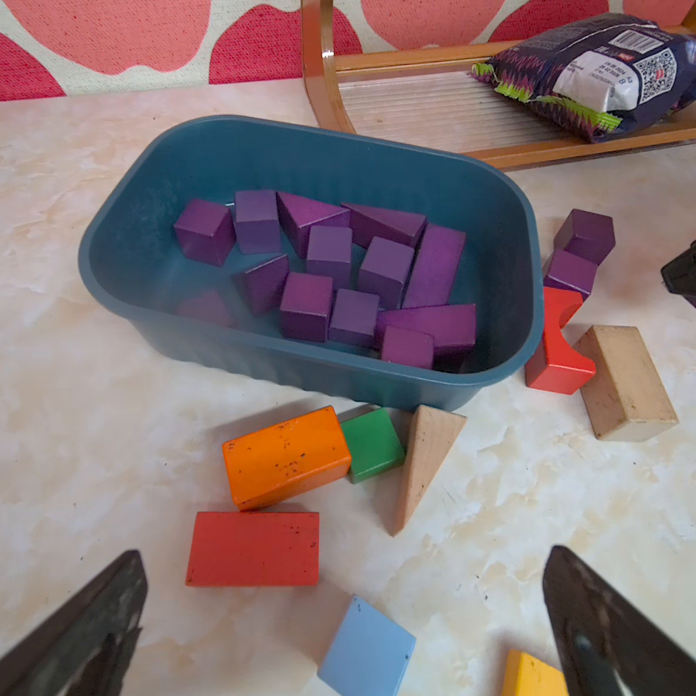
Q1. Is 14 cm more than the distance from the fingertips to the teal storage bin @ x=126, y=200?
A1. No.

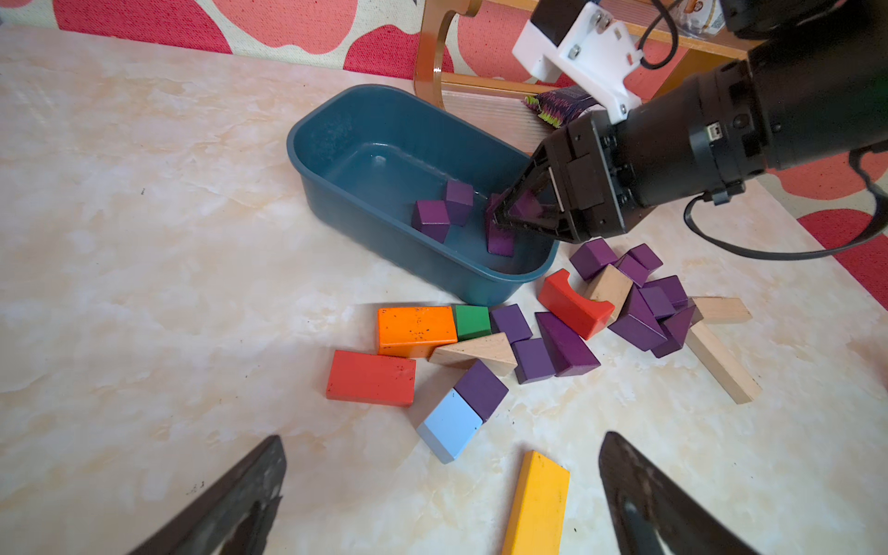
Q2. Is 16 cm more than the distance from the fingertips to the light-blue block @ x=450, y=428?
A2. Yes.

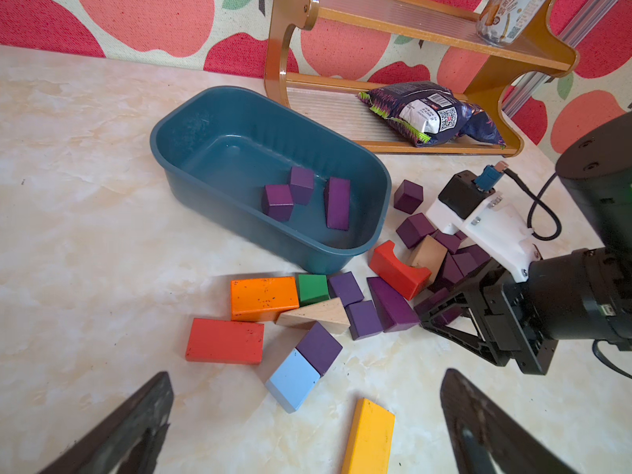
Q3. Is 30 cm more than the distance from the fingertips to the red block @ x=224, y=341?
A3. Yes.

